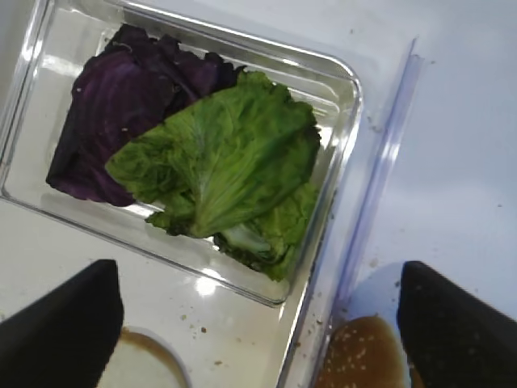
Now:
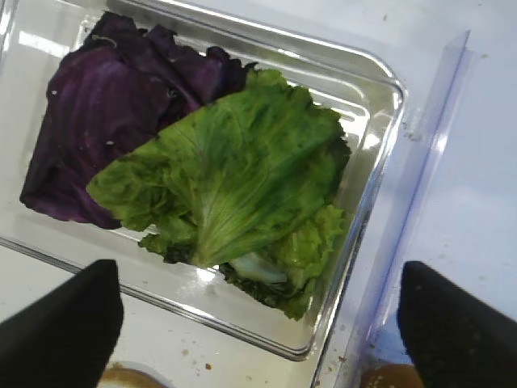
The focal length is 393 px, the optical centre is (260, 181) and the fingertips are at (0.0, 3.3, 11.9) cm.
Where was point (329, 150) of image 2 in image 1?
[304, 136]
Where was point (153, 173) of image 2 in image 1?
[160, 153]
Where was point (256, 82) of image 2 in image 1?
[245, 81]
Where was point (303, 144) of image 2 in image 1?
[282, 130]
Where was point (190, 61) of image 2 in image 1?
[191, 63]
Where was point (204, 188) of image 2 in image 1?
[201, 167]
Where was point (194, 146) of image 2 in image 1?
[193, 131]
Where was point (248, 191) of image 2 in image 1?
[237, 170]
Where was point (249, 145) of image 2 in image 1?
[238, 132]
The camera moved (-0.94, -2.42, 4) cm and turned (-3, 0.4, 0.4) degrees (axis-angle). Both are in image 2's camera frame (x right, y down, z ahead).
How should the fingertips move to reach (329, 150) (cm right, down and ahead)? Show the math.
Match in image 1: (304, 136)
Lens distortion: small
Without the rotation = (304, 136) rotated by (3, -0.4, -0.4) degrees = (301, 115)
Disparity in y = 115 - 150 = -35 px
Pixels from centre = 115 - 181 = -66 px
Depth = (focal length * move down - pixels from centre * move ahead) / disparity = (393 * (-2.42) - (-66) * 4) / (-35) = (-951.06 - (-264)) / (-35) = -687.06 / (-35) = 19.6 cm
Right of the camera = (x - centre x) * depth / focal length = (329 - 260) * 19.6 / 393 = 3.4 cm
Down from the camera = (y - centre y) * depth / focal length = (150 - 181) * 19.6 / 393 = -1.5 cm
Offset = (right, down, depth) - fingertips = (3.4, -1.5, 19.6) - (0.0, 3.3, 11.9) = (3.4, -4.8, 7.7) cm
Between the fingers? no
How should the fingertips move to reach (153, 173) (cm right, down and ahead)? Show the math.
Match in image 1: (160, 153)
Lens distortion: small
Without the rotation = (160, 153) rotated by (3, -0.4, -0.4) degrees = (156, 133)
Disparity in y = 133 - 173 = -40 px
Pixels from centre = 133 - 181 = -48 px
Depth = (focal length * move down - pixels from centre * move ahead) / disparity = (393 * (-2.42) - (-48) * 4) / (-40) = (-951.06 - (-192)) / (-40) = -759.06 / (-40) = 19.0 cm
Right of the camera = (x - centre x) * depth / focal length = (153 - 260) * 19.0 / 393 = -5.2 cm
Down from the camera = (y - centre y) * depth / focal length = (173 - 181) * 19.0 / 393 = -0.4 cm
Offset = (right, down, depth) - fingertips = (-5.2, -0.4, 19.0) - (0.0, 3.3, 11.9) = (-5.2, -3.7, 7.1) cm
Between the fingers? no
